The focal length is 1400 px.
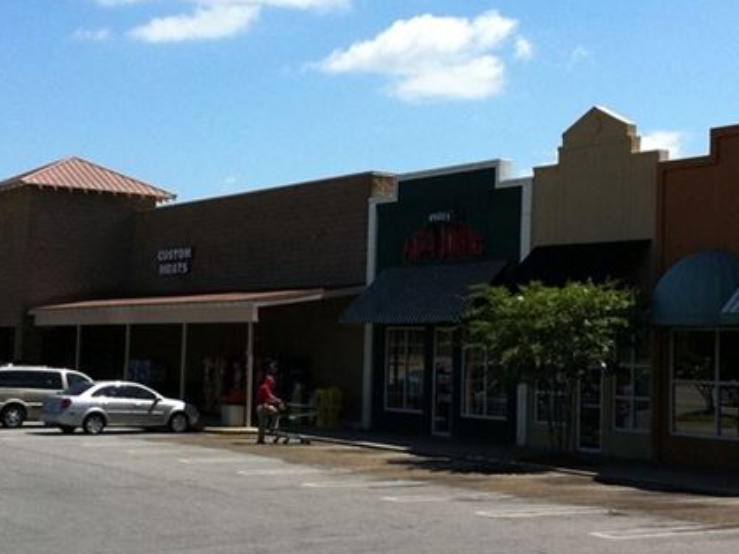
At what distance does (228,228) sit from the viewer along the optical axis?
45.9 m

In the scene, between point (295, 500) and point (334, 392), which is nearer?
point (295, 500)

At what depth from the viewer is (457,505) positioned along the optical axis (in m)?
20.5

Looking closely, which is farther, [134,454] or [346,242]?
[346,242]

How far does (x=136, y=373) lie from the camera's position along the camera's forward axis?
4893cm

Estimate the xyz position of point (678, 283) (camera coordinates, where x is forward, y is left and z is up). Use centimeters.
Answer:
(2704, -597, -12)

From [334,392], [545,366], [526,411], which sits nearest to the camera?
[545,366]

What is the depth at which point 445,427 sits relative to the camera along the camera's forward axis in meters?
34.8

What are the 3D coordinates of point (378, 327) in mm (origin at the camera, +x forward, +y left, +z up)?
(37424, -238, -1336)

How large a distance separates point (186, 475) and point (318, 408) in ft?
43.7

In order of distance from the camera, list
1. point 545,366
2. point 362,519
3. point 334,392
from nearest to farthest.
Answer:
point 362,519 → point 545,366 → point 334,392

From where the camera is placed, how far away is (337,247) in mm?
39673

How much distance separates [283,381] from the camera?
4021 cm

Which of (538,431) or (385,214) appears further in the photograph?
(385,214)

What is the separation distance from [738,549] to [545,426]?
50.6 feet

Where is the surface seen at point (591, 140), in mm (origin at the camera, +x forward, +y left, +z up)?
(30827, -4908, 3018)

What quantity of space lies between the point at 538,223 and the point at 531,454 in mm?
5684

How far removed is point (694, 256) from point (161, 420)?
15.9m

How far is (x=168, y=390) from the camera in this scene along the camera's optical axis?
4864cm

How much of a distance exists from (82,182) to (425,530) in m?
37.5

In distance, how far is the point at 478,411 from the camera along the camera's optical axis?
111 ft

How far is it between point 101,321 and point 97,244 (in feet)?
27.1

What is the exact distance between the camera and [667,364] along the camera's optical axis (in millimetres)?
28458
